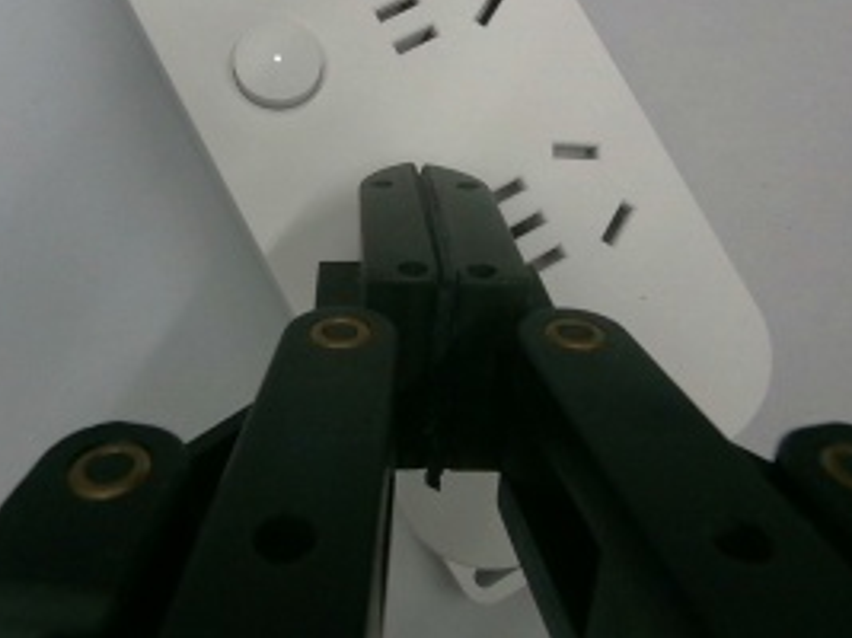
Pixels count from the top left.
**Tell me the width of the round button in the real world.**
Somewhere near 1.5cm.

